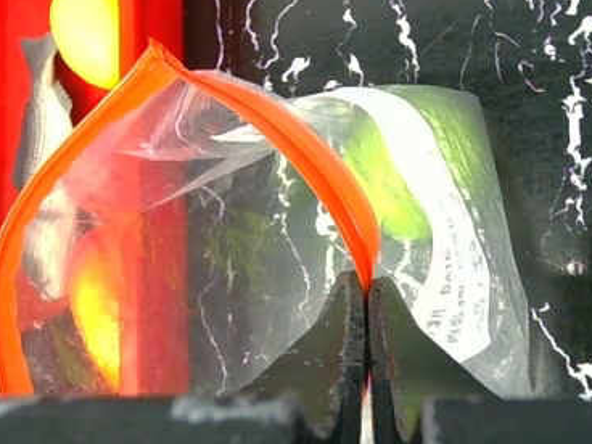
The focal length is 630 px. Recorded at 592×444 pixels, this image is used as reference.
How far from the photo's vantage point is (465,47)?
38.2cm

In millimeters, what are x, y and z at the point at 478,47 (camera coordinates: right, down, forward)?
(113, -109, 379)

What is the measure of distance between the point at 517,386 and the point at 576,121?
15.8 centimetres

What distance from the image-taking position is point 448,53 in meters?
0.388

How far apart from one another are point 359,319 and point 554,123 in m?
0.289

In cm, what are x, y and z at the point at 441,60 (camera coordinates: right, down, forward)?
(9.2, -10.2, 38.9)

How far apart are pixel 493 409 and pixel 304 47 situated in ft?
1.381

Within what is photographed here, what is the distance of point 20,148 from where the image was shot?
0.505 metres

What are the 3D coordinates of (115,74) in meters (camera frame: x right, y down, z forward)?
(-0.122, -0.101, 0.445)

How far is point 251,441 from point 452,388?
0.171ft

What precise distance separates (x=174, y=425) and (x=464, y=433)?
0.051 ft

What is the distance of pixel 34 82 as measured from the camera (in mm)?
504

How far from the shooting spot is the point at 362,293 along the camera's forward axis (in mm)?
131

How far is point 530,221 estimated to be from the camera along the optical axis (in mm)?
358

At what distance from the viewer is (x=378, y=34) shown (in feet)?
1.343

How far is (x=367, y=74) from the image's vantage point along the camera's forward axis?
0.411 m

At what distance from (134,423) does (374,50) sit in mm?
399

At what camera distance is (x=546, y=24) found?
36.1 centimetres
